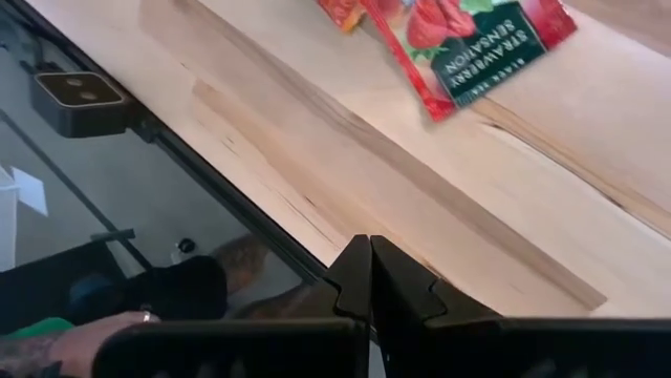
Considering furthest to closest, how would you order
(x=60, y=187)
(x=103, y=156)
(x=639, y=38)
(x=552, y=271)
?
(x=60, y=187)
(x=103, y=156)
(x=552, y=271)
(x=639, y=38)

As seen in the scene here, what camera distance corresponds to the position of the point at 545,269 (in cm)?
16.5

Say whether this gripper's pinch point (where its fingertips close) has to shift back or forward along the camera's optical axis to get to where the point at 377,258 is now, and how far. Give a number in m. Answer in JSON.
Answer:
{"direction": "back", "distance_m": 0.023}

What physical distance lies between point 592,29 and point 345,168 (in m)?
0.130

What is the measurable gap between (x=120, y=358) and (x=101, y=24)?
1.079ft

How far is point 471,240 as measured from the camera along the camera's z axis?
179 millimetres

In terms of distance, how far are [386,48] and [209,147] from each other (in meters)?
0.149

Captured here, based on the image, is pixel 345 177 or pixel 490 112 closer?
pixel 490 112

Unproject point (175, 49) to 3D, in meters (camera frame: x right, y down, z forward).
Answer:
(-0.119, -0.100, 0.241)

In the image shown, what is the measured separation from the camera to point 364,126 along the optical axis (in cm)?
18.9

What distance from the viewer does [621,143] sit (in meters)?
0.139

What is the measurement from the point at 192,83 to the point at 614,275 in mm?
273

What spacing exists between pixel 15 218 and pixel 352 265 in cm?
295.7

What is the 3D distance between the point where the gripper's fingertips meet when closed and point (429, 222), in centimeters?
8.6

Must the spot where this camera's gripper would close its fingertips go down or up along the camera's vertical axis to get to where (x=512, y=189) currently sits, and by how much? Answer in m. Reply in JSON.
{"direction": "up", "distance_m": 0.019}

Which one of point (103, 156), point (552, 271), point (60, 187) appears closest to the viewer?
point (552, 271)

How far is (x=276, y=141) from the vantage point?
0.221m

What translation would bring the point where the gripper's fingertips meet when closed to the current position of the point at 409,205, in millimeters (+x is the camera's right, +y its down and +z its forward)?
(27, -10, 81)

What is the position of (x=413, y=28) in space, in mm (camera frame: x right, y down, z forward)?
(34, -76, 161)

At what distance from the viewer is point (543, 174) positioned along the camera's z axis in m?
0.155

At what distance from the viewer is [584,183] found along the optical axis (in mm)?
149

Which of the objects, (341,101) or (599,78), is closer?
(599,78)

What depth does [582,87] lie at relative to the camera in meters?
0.140

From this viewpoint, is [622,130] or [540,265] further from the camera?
[540,265]

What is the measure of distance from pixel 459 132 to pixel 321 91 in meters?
0.081

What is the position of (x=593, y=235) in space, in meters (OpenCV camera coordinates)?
(0.114, 0.021, 0.152)

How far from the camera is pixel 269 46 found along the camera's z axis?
204mm
